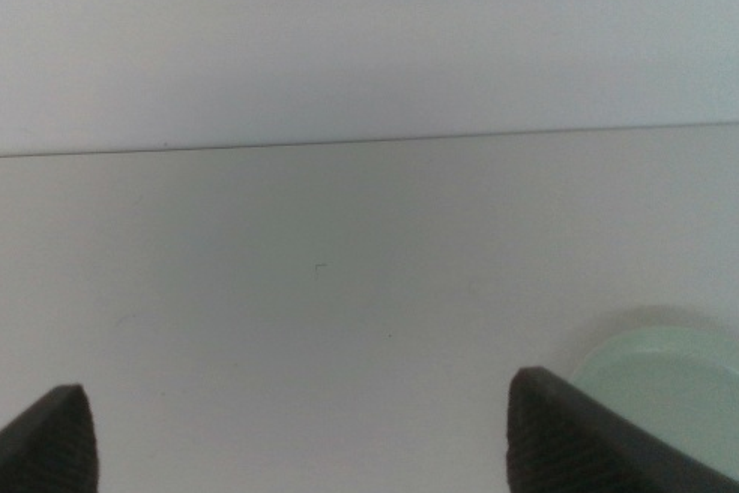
lateral offset of the green bowl at (x=684, y=402) from the gripper fingers? (in cm)
Right by 26.4 cm.

Is the green bowl at (x=684, y=402) beyond where the jaws end up after a 13 cm advance along their pointing direction? True or false?
True.

